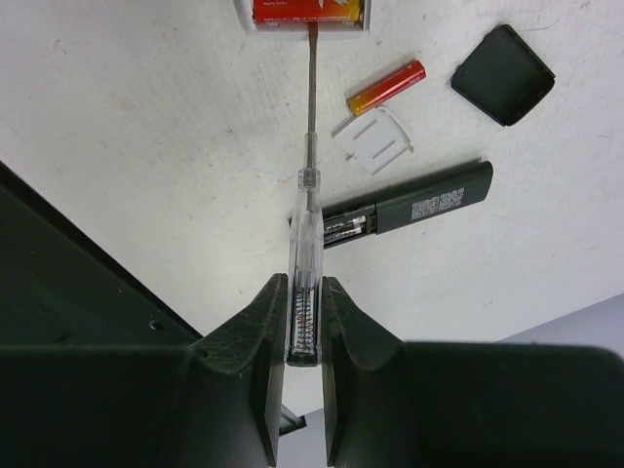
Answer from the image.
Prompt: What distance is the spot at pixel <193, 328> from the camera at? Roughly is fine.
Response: 0.35 meters

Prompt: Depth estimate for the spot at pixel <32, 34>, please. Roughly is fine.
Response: 0.15 meters

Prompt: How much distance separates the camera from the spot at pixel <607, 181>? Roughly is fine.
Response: 0.36 meters

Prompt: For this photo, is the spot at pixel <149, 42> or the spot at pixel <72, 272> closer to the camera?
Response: The spot at pixel <149, 42>

